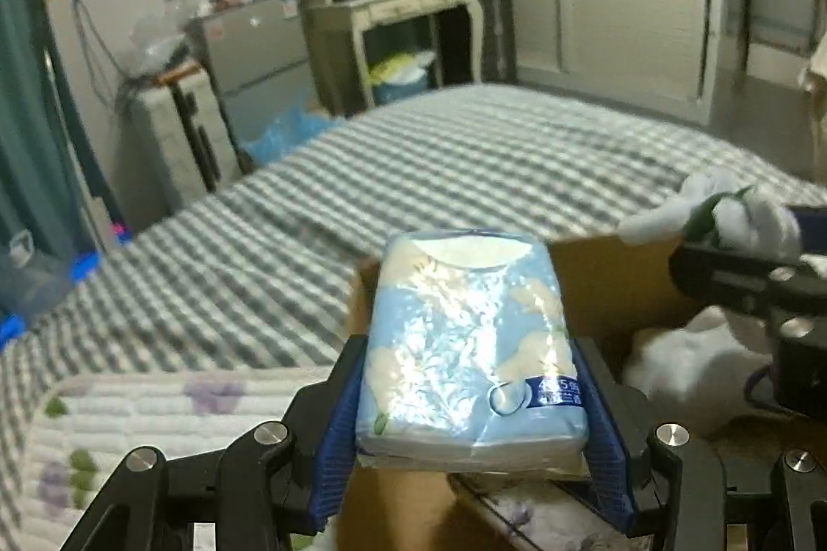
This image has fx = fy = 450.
With the gripper opened to 8 cm, will the blue tissue pack fit between the fingers? Reply YES or NO.
=> YES
What's the depth of the blue tissue pack in this frame? Use a full sentence.
=> The z-distance from the camera to the blue tissue pack is 10.0 cm.
